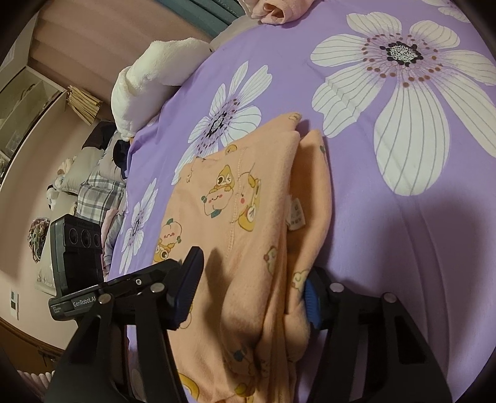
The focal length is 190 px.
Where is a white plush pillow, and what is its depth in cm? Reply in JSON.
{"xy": [148, 83], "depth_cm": 38.4}
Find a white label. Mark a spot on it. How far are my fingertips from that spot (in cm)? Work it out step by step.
Where the fingertips would meet: pixel (249, 255), depth ≈ 12.9 cm
White label: pixel (295, 215), depth ≈ 11.0 cm
Forward = object depth - fingertip depth = 11.0 - 12.9 = -1.9 cm
Right of the fingertips ≈ 2.7 cm
Down from the fingertips ≈ -2.9 cm
Straight-line distance = √(forward² + right² + down²) = √((-1.9)² + 2.7² + (-2.9)²) = 4.4 cm
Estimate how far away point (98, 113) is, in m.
1.195
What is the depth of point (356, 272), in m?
0.081
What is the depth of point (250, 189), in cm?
12.3
